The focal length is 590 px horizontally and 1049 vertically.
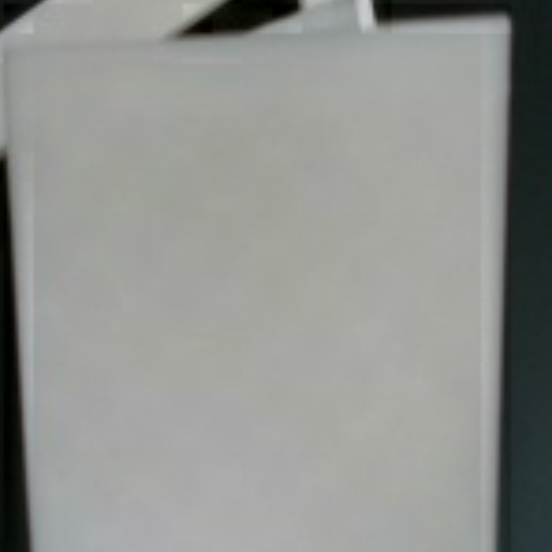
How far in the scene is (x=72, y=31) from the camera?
0.20 metres

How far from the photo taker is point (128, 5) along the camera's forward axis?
0.20 meters

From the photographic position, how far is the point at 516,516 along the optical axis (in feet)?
0.83

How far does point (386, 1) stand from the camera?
0.23m

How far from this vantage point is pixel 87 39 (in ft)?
0.65

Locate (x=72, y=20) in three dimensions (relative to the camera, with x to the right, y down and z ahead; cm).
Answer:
(-6.9, -4.9, 19.6)

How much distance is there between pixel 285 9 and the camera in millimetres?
221

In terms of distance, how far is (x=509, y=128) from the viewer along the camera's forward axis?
233mm

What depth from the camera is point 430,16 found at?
228 mm

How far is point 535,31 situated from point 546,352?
0.236 ft

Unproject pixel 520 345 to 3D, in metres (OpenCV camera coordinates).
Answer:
(0.098, 0.016, 0.243)

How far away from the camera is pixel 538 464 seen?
0.819 ft

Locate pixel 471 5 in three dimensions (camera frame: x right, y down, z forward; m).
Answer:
(0.074, -0.058, 0.227)
